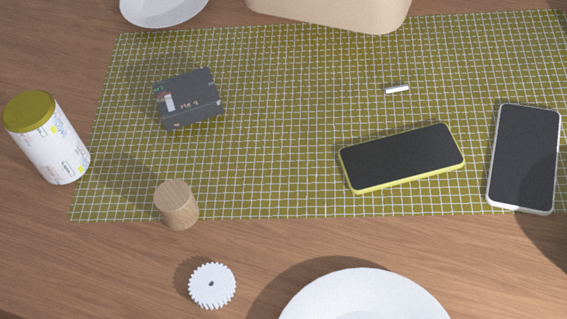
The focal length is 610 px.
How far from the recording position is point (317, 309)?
2.162 ft

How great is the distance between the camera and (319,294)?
26.10 inches

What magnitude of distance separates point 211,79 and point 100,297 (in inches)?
12.79

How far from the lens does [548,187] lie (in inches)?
28.18

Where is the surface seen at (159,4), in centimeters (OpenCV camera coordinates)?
(-20.1, -25.1, 98.8)

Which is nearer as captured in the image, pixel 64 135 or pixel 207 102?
pixel 64 135

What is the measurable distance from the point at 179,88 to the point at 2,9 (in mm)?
412

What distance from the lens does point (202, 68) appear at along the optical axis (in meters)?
0.862

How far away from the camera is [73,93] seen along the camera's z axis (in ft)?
2.954

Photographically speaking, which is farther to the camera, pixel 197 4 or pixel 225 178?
pixel 197 4

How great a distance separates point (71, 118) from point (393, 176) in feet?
1.521

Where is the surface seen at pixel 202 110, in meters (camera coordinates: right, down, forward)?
(-0.110, -0.067, 0.827)

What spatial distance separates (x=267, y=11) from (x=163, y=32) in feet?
0.548

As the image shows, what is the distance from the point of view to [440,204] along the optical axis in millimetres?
728

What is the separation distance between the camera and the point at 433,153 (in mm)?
760

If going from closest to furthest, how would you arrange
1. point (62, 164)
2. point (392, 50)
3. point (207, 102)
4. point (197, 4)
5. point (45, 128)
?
point (45, 128), point (62, 164), point (207, 102), point (392, 50), point (197, 4)

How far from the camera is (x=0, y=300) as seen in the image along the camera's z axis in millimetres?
720
